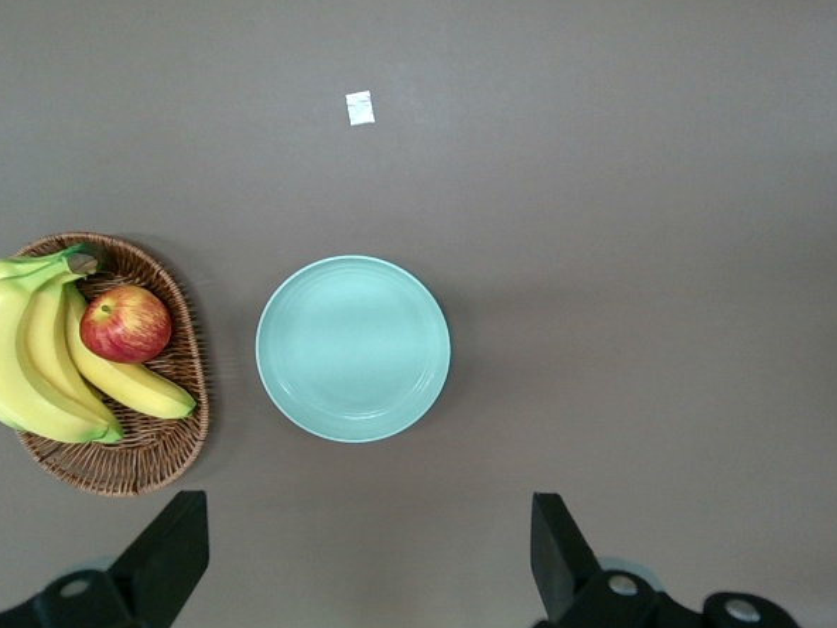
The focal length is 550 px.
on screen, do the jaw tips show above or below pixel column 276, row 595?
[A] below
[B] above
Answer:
B
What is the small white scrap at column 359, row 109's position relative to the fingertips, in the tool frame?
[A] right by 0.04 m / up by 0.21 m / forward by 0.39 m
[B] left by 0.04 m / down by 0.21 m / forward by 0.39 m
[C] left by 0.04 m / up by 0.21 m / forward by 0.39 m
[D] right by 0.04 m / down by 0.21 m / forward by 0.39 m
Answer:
C
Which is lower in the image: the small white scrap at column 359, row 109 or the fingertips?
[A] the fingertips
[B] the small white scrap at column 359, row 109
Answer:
A
